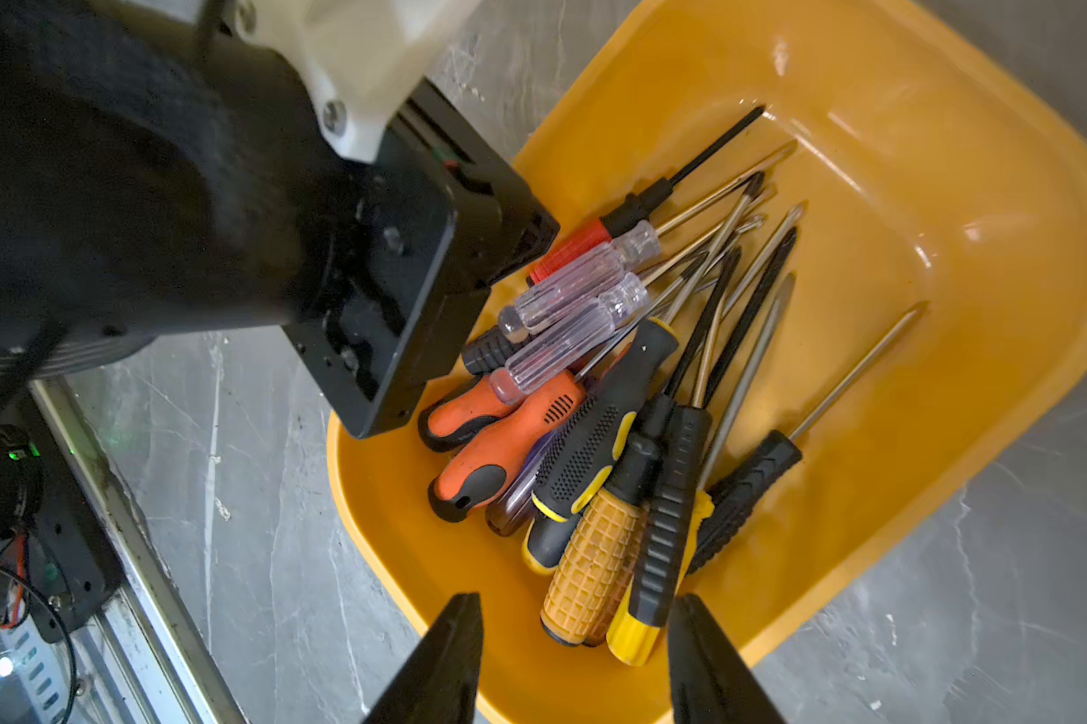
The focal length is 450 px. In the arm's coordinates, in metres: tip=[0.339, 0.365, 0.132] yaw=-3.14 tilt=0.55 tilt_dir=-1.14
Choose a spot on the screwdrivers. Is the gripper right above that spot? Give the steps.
Screwdrivers: at (613, 436)
Spot straight below the gripper: (612, 509)
Gap right in the image: about 0.000 m
Gap up in the image: about 0.026 m
Image right, in the arm's axes = (cos(yaw), sin(yaw)) = (cos(-3.14), sin(-3.14)) = (-1.000, -0.002)
Image up, in the arm's axes = (-sin(yaw), cos(yaw)) = (0.002, -1.000)
Move = gap right * image right + gap up * image up = 0.000 * (-1.000, -0.002) + 0.026 * (0.002, -1.000) = (0.000, -0.026) m
Goal = tip + move = (0.339, 0.365) + (0.000, -0.026) = (0.339, 0.339) m
Length of the move = sqrt(0.000^2 + (-0.026)^2) = 0.026 m
Lined up (within 0.02 m)? 0.026 >= 0.02, so no
